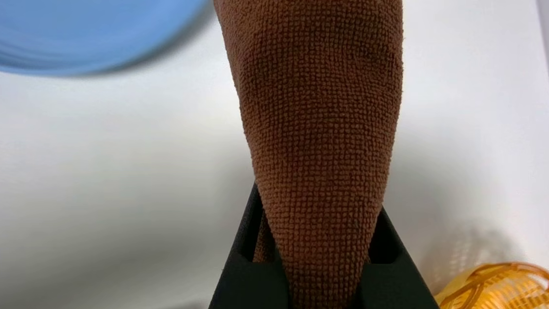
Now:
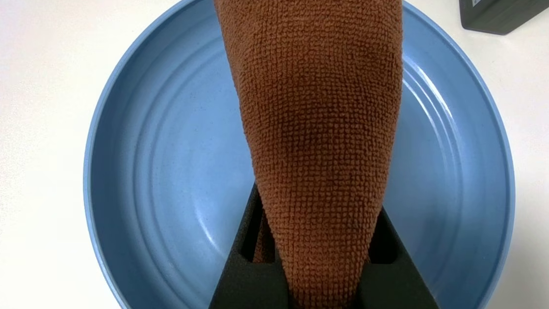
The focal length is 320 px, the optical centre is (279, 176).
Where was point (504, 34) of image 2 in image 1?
out of view
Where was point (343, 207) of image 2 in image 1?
on the gripper
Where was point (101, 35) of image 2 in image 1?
out of view
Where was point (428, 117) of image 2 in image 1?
out of view
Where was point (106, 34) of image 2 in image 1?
out of view
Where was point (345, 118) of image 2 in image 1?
on the gripper
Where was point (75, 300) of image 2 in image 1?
out of view
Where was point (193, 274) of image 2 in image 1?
out of view
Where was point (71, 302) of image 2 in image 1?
out of view
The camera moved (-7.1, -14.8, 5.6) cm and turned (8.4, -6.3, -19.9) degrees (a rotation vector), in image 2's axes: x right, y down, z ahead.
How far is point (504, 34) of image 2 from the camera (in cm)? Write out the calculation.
Match in image 1: out of view, so can't triangulate
Estimated depth ≈ 21.4 cm
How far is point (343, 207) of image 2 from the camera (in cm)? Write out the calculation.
Match in image 1: it moves with the camera, so can't triangulate
Estimated depth ≈ 6.8 cm
